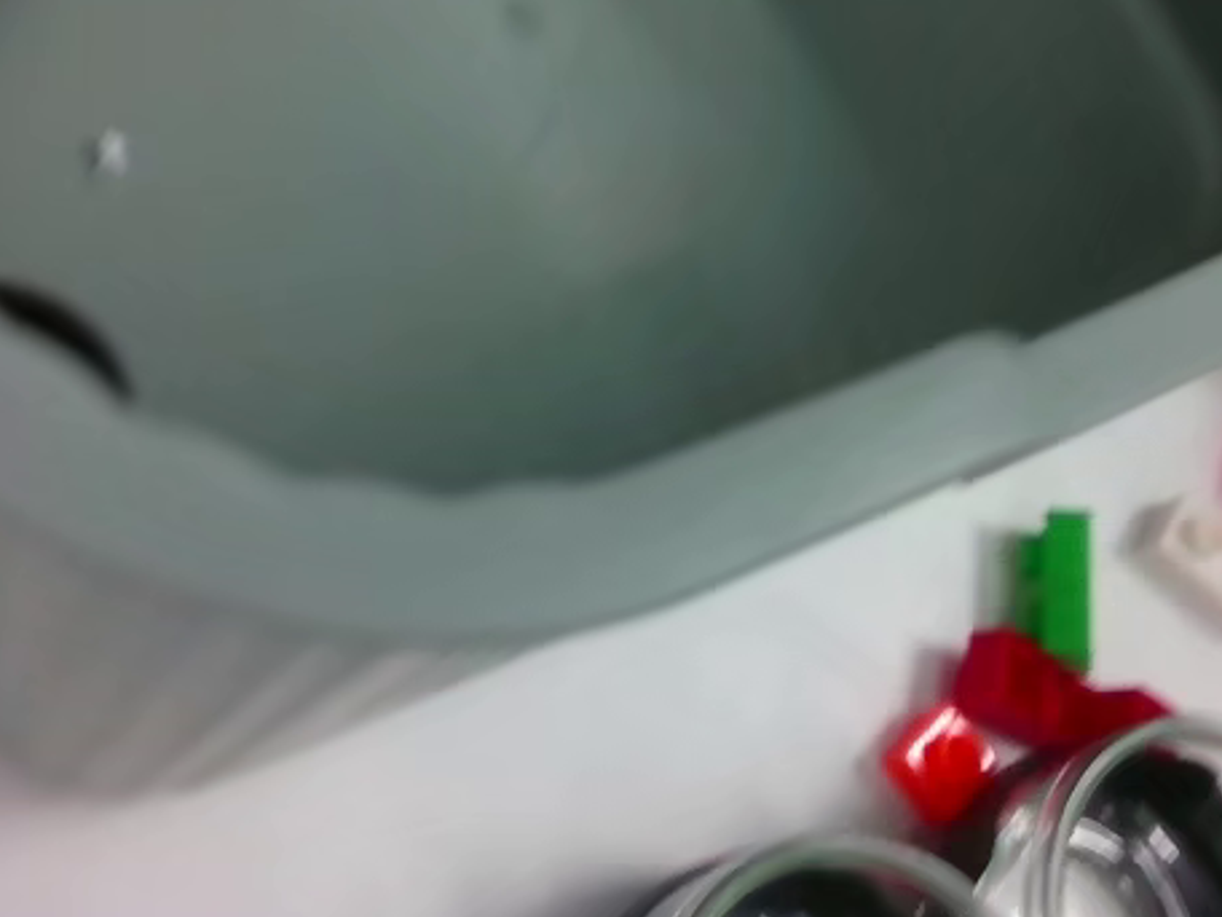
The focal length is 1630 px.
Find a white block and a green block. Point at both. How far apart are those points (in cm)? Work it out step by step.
White block: pixel (1191, 548), depth ≈ 35.5 cm
Green block: pixel (1054, 561), depth ≈ 34.2 cm
Offset in the image plane ≈ 3.3 cm
Depth offset = 35.5 − 34.2 = 1.3 cm
Distance = √(offset in the image plane² + depth offset²) = √(3.3² + 1.3²) = 3.5 cm
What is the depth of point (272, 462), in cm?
29.9
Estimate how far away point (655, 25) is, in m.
0.369
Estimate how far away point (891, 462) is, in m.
0.154
